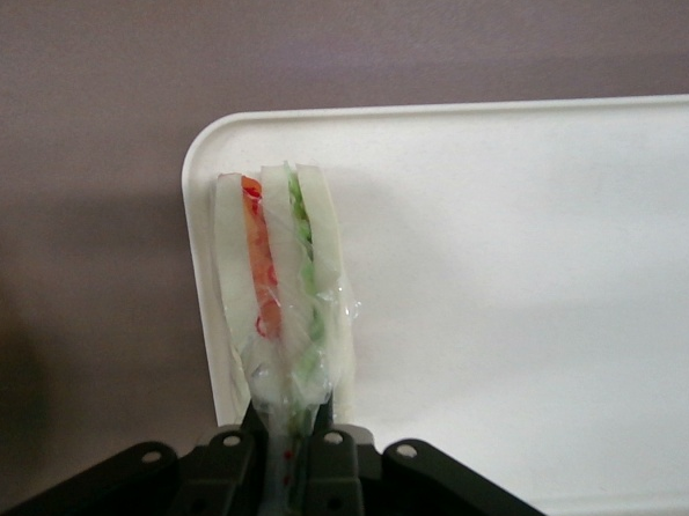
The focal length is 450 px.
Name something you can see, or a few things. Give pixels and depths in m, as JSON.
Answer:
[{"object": "pale-bread sandwich", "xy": [279, 302], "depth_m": 0.146}]

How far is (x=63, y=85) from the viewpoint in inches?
8.45

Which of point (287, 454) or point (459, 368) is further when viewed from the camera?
point (459, 368)

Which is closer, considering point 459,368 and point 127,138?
point 127,138

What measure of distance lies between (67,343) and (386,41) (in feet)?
0.772

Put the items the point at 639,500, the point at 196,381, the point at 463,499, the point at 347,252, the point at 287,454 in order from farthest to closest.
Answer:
the point at 639,500
the point at 196,381
the point at 347,252
the point at 287,454
the point at 463,499

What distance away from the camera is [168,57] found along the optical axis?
8.37 inches

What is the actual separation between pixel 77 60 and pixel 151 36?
0.123 feet

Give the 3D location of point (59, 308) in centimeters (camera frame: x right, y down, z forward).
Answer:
(-15.7, 2.8, 24.6)

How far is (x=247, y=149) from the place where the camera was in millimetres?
221

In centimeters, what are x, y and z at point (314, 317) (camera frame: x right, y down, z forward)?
(-1.0, 1.9, 14.5)

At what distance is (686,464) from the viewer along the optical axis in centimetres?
28.8

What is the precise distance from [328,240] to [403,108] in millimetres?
97

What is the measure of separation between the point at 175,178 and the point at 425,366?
0.172 meters

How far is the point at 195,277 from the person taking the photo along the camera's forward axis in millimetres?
244

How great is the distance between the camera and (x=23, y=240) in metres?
0.235

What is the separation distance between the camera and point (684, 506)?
297mm

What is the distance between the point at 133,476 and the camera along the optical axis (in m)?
0.101
